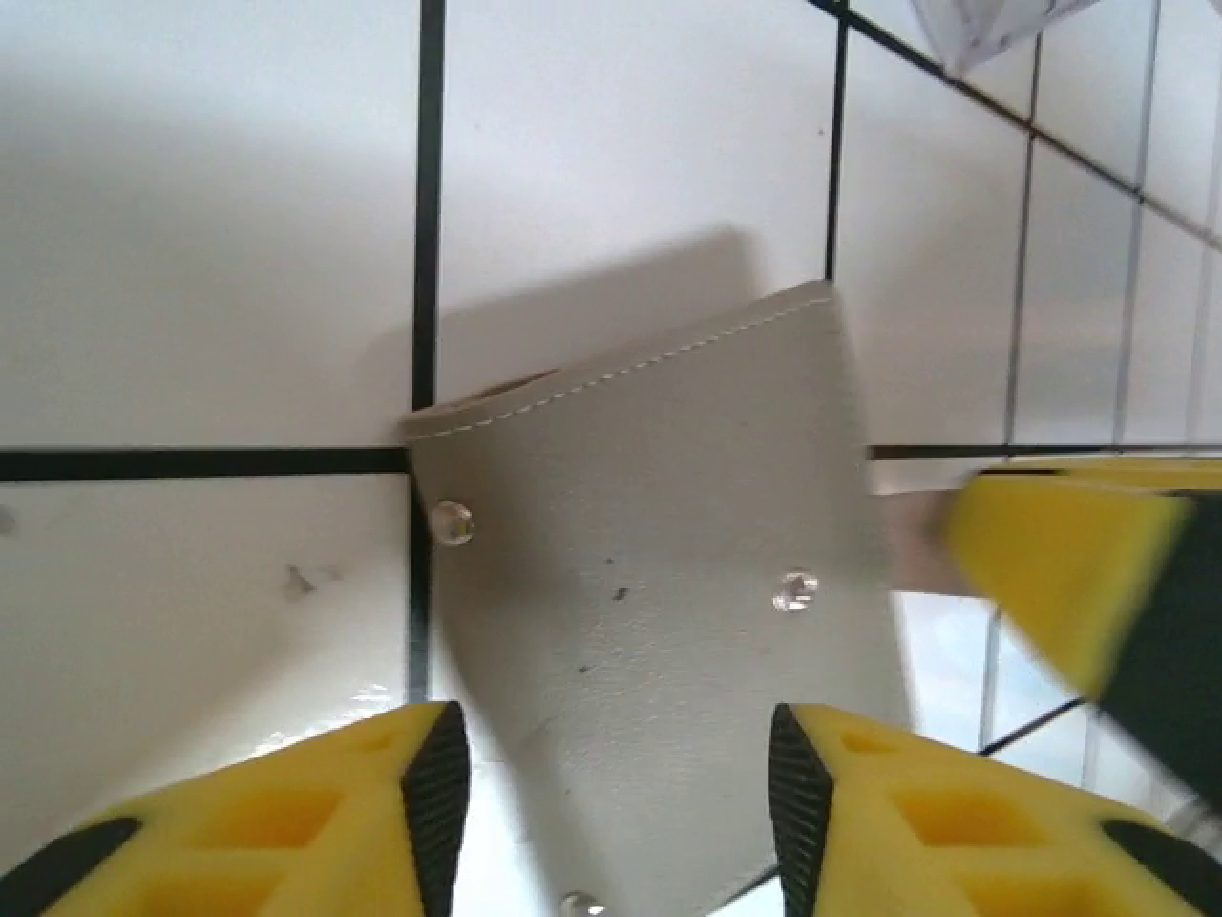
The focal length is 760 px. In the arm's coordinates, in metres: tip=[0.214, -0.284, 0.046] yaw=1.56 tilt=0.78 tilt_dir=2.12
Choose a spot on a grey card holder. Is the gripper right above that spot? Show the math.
Grey card holder: at (663, 568)
Where the gripper would land: (501, 676)
Gap right in the picture ~ 0.024 m
Gap up in the picture ~ 0.015 m
Picture right, in the arm's axes = (cos(yaw), sin(yaw)) = (cos(1.56), sin(1.56)) = (0.011, 1.000)
Picture up, in the arm's axes = (-sin(yaw), cos(yaw)) = (-1.000, 0.011)
Move = gap right * picture right + gap up * picture up = 0.024 * (0.011, 1.000) + 0.015 * (-1.000, 0.011) = (-0.015, 0.024) m
New position = tip + move = (0.214, -0.284) + (-0.015, 0.024) = (0.199, -0.260) m
Distance to move = sqrt((-0.015)**2 + 0.024**2) = 0.028 m
Lined up (within 0.02 m)? 0.028 >= 0.02, so no
